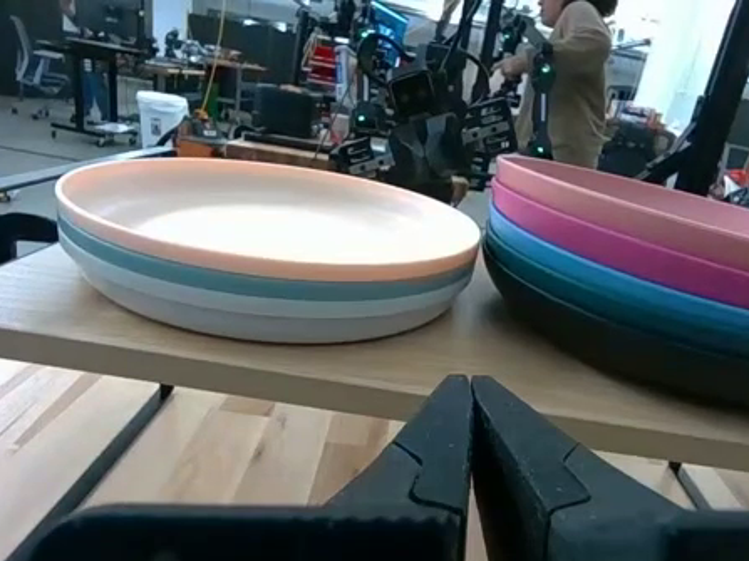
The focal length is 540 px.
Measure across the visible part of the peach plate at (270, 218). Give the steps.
Real size ≈ 17.3 cm
Edges: (58, 194), (477, 246)
Apparent size = √((477 - 58)² + (246 - 194)²) = 422 px
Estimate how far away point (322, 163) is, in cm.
177.1
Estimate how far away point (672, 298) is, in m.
0.193
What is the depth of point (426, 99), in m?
0.552
